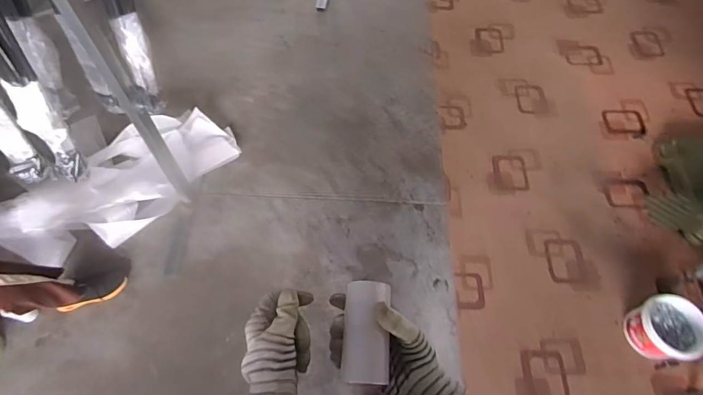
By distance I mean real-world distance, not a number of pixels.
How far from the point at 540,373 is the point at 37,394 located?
163.1cm

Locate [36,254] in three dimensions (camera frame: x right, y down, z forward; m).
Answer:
(-1.199, 0.218, 1.525)

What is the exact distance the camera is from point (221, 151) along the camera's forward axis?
1720 millimetres

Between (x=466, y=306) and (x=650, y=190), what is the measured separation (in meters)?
0.95

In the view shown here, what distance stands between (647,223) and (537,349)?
0.72 metres

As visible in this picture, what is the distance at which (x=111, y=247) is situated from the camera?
4.948 ft

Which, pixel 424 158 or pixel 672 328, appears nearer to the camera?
pixel 672 328

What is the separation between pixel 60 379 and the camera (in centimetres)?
131.6

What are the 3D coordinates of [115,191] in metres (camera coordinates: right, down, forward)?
(-0.935, -0.023, 1.595)

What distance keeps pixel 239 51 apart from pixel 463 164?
4.005 ft

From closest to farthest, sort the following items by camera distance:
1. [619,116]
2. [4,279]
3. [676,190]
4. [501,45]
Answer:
1. [4,279]
2. [676,190]
3. [619,116]
4. [501,45]

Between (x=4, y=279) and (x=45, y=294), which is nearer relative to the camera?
(x=4, y=279)

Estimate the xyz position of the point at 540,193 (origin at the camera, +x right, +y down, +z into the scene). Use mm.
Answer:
(791, -18, 1692)

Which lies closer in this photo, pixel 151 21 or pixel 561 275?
pixel 561 275

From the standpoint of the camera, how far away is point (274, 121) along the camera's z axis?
1860 millimetres

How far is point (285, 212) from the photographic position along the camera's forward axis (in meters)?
1.62

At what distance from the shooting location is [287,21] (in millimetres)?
2153

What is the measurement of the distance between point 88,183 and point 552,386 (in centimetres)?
181.4

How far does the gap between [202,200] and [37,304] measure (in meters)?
0.63

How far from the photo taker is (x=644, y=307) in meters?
1.32

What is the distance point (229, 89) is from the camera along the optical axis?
1911mm

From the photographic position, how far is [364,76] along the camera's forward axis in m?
1.93

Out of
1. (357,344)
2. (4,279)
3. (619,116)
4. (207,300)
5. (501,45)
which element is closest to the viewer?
(357,344)
